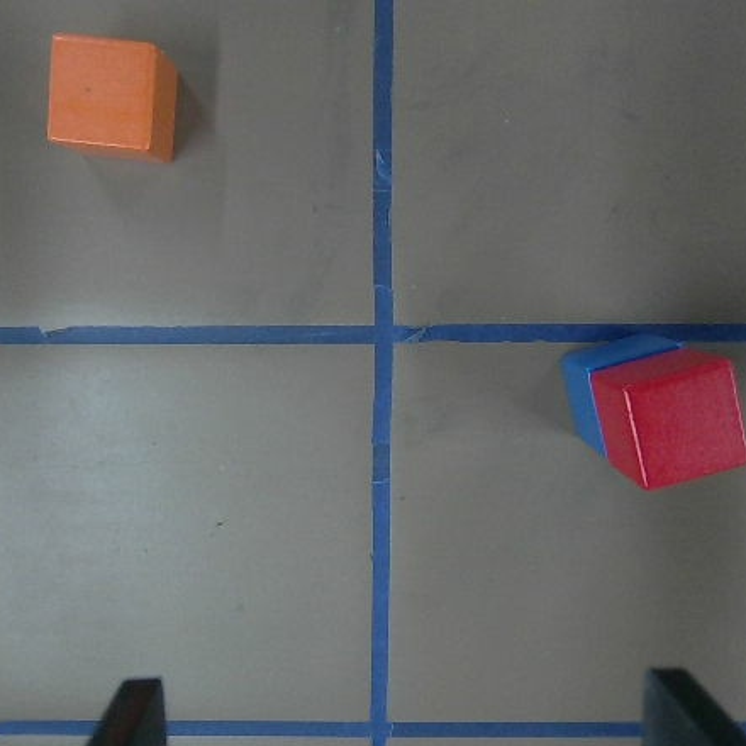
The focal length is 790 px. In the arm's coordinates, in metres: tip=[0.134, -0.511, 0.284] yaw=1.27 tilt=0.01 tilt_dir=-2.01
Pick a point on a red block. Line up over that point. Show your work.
Red block: pixel (667, 406)
Where the gripper would land: (369, 453)
Error right in the image ~ 0.128 m
Error up in the image ~ 0.034 m
Image right, in the arm's axes = (cos(yaw), sin(yaw)) = (cos(1.27), sin(1.27)) = (0.296, 0.955)
Image up, in the arm's axes = (-sin(yaw), cos(yaw)) = (-0.955, 0.296)
Move = error right * image right + error up * image up = 0.128 * (0.296, 0.955) + 0.034 * (-0.955, 0.296) = (0.005, 0.132) m
Goal = tip + move = (0.134, -0.511) + (0.005, 0.132) = (0.139, -0.379) m
Length of the move = sqrt(0.005**2 + 0.132**2) = 0.132 m
Lined up already (within 0.02 m)? 0.132 >= 0.02, so no
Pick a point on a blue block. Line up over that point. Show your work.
Blue block: pixel (584, 363)
Where the gripper would land: (369, 453)
Error right in the image ~ 0.110 m
Error up in the image ~ 0.051 m
Image right, in the arm's axes = (cos(yaw), sin(yaw)) = (cos(1.27), sin(1.27)) = (0.296, 0.955)
Image up, in the arm's axes = (-sin(yaw), cos(yaw)) = (-0.955, 0.296)
Move = error right * image right + error up * image up = 0.110 * (0.296, 0.955) + 0.051 * (-0.955, 0.296) = (-0.016, 0.120) m
Goal = tip + move = (0.134, -0.511) + (-0.016, 0.120) = (0.118, -0.391) m
Length of the move = sqrt((-0.016)**2 + 0.120**2) = 0.121 m
Lined up already (within 0.02 m)? 0.121 >= 0.02, so no
